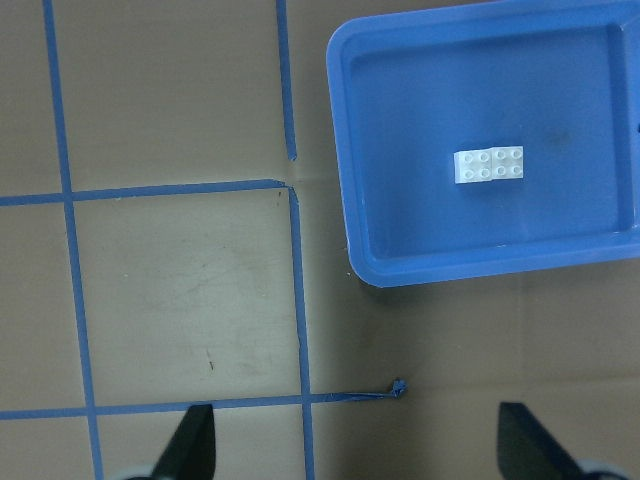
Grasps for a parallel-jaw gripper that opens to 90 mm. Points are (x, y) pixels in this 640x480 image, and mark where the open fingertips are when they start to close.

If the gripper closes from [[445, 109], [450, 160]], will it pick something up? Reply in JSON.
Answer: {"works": false, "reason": "finger_hits_object"}

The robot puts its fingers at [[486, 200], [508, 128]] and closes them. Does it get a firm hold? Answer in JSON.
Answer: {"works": true}

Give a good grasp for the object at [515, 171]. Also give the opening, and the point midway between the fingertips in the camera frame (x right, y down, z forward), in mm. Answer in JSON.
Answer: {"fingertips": [[484, 139], [487, 190]], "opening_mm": 53, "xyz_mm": [170, -77, 486]}

